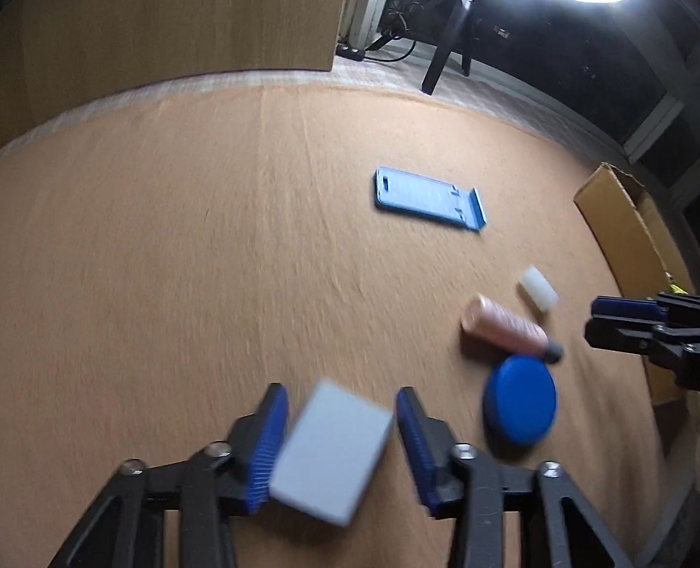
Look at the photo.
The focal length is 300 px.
Tell me how far into the scene the grey-white box at [332, 456] sits, measured from the camera. I need it in cm. Answer in JSON. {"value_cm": 9.4}
How far is the spot at pixel [159, 197] to the spot at pixel [530, 291]? I need it in cm. Answer in JSON. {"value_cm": 24.7}
The spot at pixel [459, 439] is how far from the camera? I need it in cm. Answer in JSON. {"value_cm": 13.0}
Is the spot at pixel [303, 316] less than 6cm away from where the picture was taken? Answer in JSON. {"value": false}
Could you work out the distance between the spot at pixel [122, 420] and the grey-white box at [332, 456]? I need it in cm. Answer in JSON. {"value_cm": 9.9}
Distance from camera: which is greater, the spot at pixel [530, 291] or the spot at pixel [122, 420]? Answer in JSON. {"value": "spot at pixel [530, 291]"}
From where the camera stands, is the spot at pixel [360, 137] or the spot at pixel [159, 197] closer? Answer in JSON. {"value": "spot at pixel [159, 197]"}
At what distance from the camera does the spot at pixel [567, 327] appear? I need it in cm. Answer in JSON. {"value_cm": 18.0}
